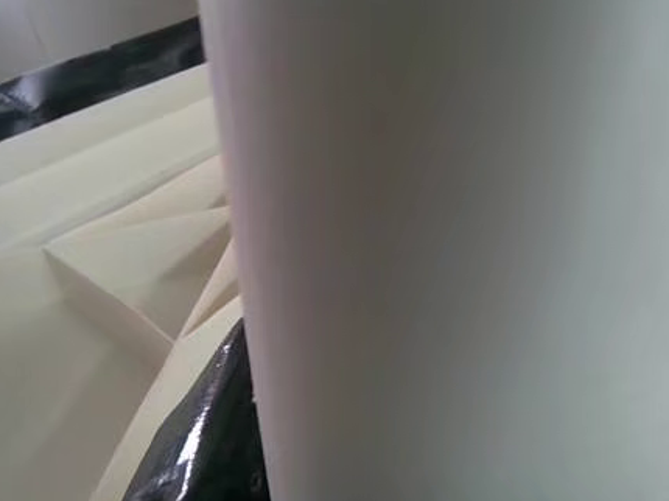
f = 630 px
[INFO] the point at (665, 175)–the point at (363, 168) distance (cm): 2.4
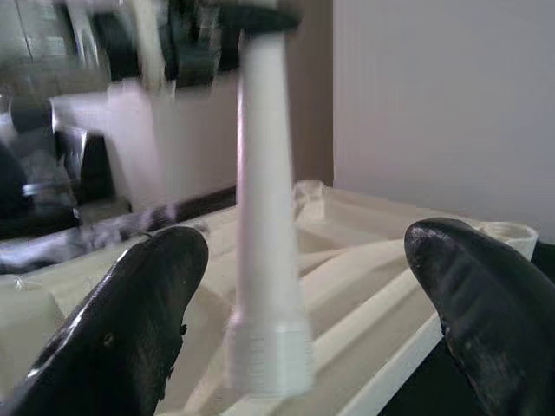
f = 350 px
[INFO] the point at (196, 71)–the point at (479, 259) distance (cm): 18.2
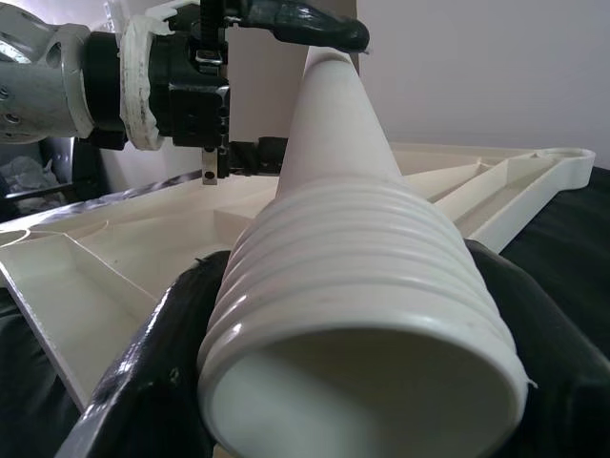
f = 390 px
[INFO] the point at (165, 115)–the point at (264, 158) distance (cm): 5.9
